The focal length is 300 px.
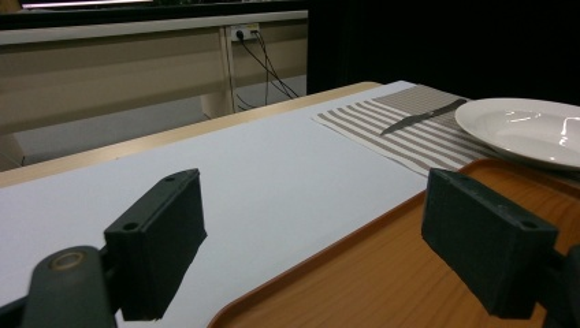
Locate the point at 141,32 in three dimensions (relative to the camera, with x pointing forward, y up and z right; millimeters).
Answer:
(1211, 543, -610)

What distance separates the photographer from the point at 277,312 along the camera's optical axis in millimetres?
212

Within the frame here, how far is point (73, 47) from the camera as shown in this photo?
1.146 m

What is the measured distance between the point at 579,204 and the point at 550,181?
3.3cm

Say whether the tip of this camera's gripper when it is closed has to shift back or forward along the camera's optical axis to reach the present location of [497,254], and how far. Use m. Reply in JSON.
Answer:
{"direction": "back", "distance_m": 0.044}

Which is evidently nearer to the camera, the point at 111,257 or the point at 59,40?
the point at 111,257

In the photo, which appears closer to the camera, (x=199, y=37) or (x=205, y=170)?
(x=205, y=170)

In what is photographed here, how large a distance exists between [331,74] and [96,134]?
1684 mm

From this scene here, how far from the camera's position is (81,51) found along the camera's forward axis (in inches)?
45.73

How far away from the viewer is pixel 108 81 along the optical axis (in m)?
1.244

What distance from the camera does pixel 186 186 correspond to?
8.6cm

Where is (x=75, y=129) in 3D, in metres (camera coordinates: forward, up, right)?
(2.121, 0.253, -1.543)

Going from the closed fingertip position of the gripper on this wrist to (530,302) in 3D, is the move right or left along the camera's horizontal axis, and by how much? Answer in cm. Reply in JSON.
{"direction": "right", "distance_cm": 4.6}

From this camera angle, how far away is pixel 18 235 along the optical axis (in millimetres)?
286

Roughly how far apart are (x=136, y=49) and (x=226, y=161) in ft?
3.656

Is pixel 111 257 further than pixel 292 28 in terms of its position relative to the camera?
No

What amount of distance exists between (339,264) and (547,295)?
0.194 m

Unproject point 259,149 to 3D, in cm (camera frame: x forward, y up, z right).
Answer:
(42.6, 2.1, -4.4)

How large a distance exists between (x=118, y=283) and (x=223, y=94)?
1.572 m

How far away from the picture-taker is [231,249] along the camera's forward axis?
0.890ft

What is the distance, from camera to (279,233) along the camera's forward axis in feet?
0.947

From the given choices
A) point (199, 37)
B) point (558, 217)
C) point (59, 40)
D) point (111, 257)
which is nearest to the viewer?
point (111, 257)

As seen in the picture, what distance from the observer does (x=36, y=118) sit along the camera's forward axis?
46.93 inches

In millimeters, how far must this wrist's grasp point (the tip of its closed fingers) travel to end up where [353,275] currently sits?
155

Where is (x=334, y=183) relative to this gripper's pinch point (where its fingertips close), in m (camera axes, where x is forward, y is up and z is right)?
(0.243, -0.016, 0.044)

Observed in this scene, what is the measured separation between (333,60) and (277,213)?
3.855 ft

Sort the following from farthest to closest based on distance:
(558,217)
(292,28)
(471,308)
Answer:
(292,28) > (558,217) > (471,308)
